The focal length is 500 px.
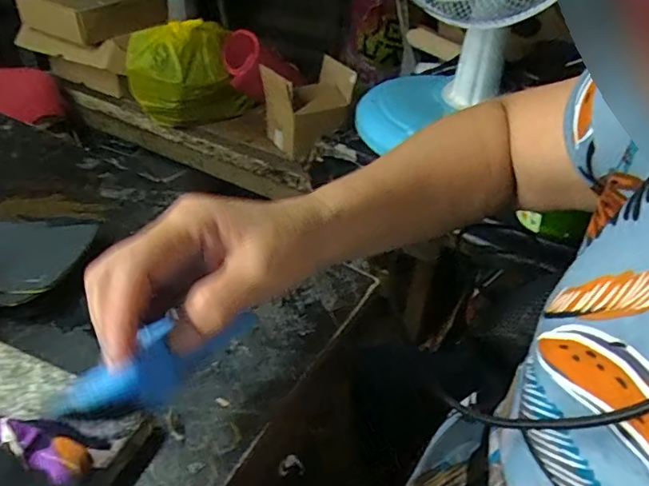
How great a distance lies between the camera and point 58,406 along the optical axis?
297 millimetres

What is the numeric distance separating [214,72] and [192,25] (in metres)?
0.100

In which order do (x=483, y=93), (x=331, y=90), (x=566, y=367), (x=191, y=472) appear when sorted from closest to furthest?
(x=566, y=367) < (x=191, y=472) < (x=483, y=93) < (x=331, y=90)

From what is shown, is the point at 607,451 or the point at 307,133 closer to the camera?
the point at 607,451

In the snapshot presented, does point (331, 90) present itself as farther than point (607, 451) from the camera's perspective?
Yes

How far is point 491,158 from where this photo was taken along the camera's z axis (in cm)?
34.8

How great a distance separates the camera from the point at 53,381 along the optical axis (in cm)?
31.1

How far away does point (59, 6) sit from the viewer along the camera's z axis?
3.738ft

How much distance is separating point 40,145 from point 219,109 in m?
0.606

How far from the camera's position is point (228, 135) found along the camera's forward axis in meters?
1.136

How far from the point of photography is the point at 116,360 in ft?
0.648

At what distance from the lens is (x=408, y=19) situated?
1651mm

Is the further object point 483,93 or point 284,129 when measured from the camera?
point 284,129

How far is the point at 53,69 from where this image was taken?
127.4cm

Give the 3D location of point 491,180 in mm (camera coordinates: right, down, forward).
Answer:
(118, -45, 355)

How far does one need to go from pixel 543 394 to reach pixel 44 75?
139.4 cm

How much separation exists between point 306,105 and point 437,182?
0.710 metres

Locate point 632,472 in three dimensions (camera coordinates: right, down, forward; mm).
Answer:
(132, 98, 214)

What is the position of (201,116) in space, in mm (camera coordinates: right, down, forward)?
(-275, -282, 1116)

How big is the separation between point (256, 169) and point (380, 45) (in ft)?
3.454

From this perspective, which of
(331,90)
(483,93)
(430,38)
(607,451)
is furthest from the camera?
(331,90)

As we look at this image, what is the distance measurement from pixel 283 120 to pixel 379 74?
3.283ft

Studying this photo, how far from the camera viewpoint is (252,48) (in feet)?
3.393
